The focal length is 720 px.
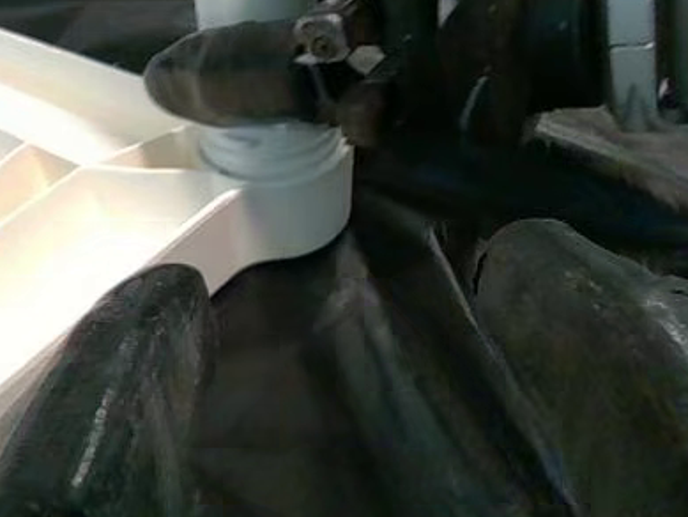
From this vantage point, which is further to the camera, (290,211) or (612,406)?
(290,211)

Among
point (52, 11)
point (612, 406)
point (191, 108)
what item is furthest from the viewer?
point (52, 11)

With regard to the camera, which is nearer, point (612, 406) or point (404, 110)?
point (612, 406)

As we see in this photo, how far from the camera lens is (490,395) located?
7.47 inches

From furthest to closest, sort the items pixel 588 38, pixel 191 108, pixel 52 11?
pixel 52 11 > pixel 191 108 > pixel 588 38

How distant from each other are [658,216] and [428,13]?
0.368ft

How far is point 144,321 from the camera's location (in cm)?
7.8

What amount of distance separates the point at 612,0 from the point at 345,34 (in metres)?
0.06

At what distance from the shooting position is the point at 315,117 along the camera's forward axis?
192 mm

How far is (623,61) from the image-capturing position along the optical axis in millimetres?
155

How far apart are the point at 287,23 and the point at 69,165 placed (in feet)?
0.32

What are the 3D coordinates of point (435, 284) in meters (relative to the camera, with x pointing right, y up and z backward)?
(0.027, -0.007, -0.219)

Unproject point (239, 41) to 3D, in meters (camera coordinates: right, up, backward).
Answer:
(-0.028, 0.058, -0.187)

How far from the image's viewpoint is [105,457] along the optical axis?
0.06m

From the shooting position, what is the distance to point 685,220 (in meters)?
0.23

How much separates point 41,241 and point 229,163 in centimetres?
6.0

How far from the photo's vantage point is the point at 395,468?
0.580 feet

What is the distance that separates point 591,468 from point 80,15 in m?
0.35

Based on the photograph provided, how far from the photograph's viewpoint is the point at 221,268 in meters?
0.22

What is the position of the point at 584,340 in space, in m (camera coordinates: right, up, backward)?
(0.025, -0.008, -0.078)

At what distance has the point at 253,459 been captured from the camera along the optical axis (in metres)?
0.18

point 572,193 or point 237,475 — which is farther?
point 572,193

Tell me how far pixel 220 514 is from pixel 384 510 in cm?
3.7
